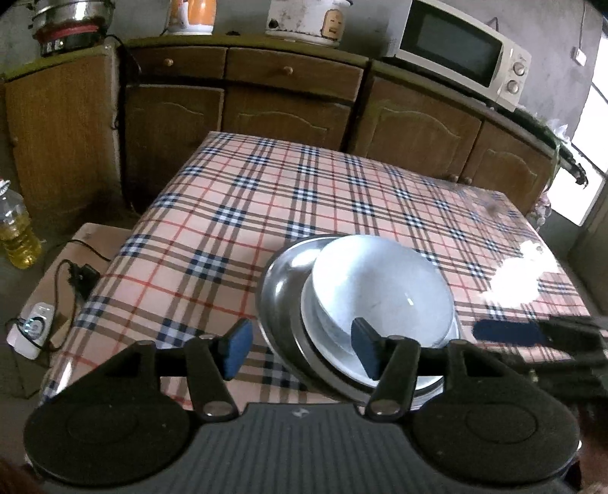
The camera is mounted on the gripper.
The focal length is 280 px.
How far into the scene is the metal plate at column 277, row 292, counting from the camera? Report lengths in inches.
10.6
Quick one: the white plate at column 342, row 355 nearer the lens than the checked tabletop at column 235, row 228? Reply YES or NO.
YES
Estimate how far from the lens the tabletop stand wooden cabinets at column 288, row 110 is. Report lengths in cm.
72.7
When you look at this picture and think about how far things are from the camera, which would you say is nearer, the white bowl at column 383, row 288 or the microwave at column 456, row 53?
white bowl
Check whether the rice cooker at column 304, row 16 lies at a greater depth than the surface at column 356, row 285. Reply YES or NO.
YES
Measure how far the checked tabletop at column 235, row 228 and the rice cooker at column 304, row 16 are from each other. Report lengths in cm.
75.8
